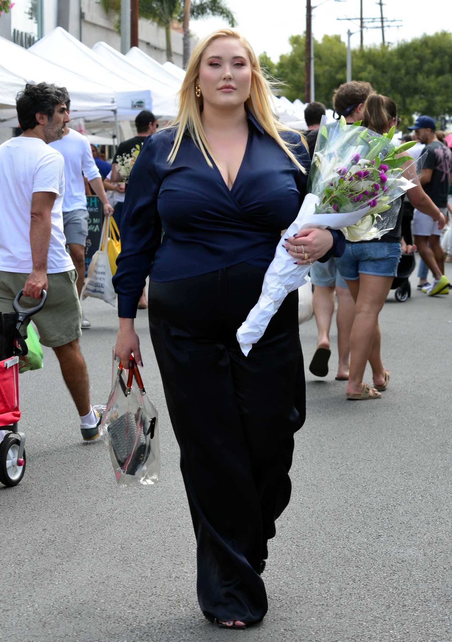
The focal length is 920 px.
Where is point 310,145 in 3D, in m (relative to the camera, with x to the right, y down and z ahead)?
(0.66, -1.37, 7.18)

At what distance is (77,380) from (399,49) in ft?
214

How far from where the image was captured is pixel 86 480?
4.92m

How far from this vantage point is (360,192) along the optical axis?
323cm

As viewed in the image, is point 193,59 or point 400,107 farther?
point 400,107

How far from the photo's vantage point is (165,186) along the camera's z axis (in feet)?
10.1

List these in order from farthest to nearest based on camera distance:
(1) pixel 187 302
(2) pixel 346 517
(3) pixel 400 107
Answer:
(3) pixel 400 107 → (2) pixel 346 517 → (1) pixel 187 302

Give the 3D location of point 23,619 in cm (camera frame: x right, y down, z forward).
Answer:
(-72, 107, 329)

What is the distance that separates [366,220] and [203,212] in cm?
76

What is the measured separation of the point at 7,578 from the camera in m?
3.66

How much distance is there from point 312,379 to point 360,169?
4341 mm

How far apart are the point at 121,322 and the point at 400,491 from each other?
2047 mm

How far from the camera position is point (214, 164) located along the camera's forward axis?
3.07 metres

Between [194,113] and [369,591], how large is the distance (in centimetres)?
187

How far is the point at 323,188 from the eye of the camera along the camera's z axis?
315 centimetres

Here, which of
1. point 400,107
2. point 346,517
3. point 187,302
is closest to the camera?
point 187,302

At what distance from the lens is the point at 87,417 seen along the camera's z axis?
5.56 meters

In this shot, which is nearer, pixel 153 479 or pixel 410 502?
pixel 153 479

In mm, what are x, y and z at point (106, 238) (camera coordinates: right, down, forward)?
(-1285, -888, 9844)

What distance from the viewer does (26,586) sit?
359 cm

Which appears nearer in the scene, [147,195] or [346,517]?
[147,195]

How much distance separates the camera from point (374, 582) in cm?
354

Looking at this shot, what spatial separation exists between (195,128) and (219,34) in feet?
1.05
